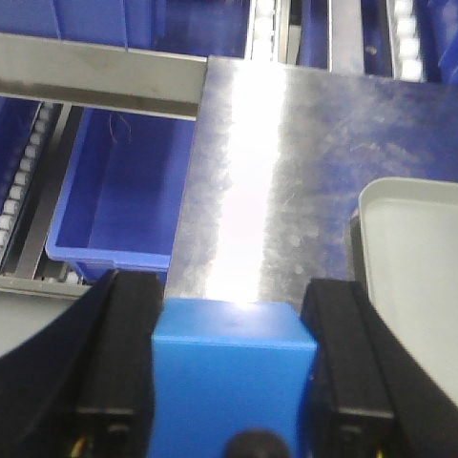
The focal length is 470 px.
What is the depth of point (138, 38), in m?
0.468
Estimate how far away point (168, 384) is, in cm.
9.2
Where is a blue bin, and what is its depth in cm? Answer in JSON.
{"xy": [115, 215], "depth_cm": 100.1}
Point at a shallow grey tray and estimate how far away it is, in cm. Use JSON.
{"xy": [451, 248], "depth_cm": 35.1}
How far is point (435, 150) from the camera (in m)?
0.417
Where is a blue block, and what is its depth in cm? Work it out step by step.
Position in the image: (233, 363)
Edges: (154, 377), (307, 382)
Size in the image = sqrt((307 - 154)^2 + (382 - 377)^2) = 153 px
True size ≈ 3.0 cm
Depth = focal length * true size / size in the image = 470 * 3.0 / 153 = 9.2 cm
